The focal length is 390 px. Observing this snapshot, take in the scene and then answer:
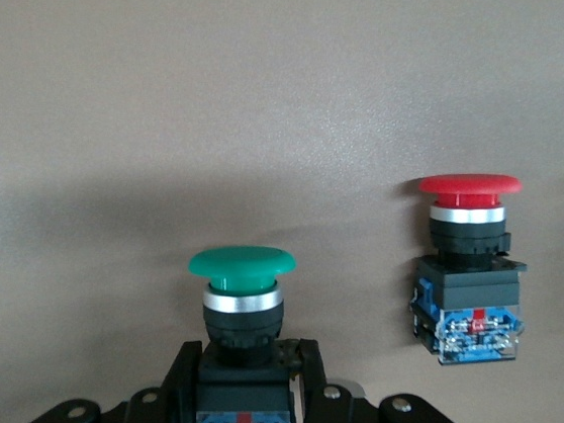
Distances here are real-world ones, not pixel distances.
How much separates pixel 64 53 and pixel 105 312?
0.115 m

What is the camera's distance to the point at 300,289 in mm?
182

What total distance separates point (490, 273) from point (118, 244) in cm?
15.8

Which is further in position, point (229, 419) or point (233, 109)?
point (233, 109)

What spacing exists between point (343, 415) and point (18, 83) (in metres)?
0.180

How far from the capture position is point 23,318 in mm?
173

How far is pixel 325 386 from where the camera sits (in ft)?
0.394

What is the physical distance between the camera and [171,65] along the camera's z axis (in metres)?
0.168

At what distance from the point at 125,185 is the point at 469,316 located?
0.509ft

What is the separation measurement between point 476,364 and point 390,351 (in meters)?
0.045

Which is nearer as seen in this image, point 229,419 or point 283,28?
point 229,419

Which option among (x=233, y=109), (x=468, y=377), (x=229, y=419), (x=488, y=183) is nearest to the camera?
(x=229, y=419)

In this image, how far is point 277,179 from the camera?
17.6 centimetres

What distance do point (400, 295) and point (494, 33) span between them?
12.6 cm

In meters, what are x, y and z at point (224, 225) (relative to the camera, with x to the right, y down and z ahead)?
(-0.026, 0.006, 0.176)

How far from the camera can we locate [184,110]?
17.1cm

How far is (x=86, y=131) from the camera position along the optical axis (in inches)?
6.63

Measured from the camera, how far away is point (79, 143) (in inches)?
6.63

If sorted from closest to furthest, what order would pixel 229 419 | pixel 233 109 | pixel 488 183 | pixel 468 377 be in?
pixel 229 419
pixel 488 183
pixel 233 109
pixel 468 377

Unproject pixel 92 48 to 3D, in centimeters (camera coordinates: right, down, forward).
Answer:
(-8.1, -7.0, 16.5)

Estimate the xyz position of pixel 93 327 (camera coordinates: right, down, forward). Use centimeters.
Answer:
(-8.7, 5.3, 17.6)

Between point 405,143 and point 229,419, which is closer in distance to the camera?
point 229,419

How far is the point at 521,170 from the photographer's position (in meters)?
0.184
